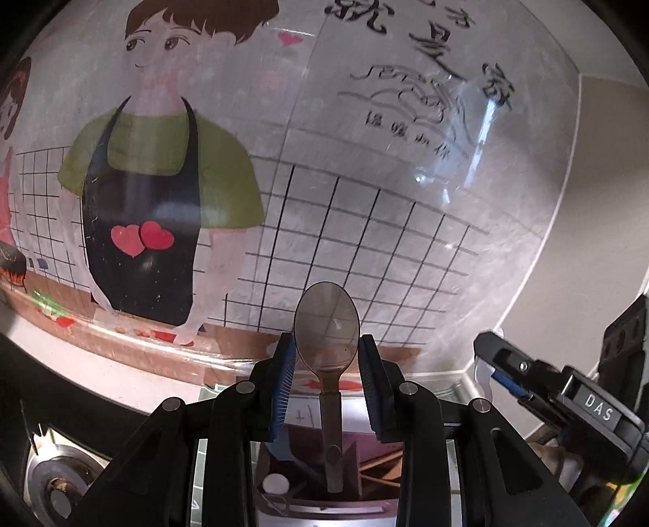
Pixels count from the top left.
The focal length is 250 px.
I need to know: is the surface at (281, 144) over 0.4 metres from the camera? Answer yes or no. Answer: no
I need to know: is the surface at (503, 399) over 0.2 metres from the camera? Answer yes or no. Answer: yes
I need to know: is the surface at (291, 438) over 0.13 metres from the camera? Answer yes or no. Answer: yes
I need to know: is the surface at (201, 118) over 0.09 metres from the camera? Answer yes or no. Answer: yes
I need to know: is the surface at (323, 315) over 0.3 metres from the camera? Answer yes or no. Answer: no
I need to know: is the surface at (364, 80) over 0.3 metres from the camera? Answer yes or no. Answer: no
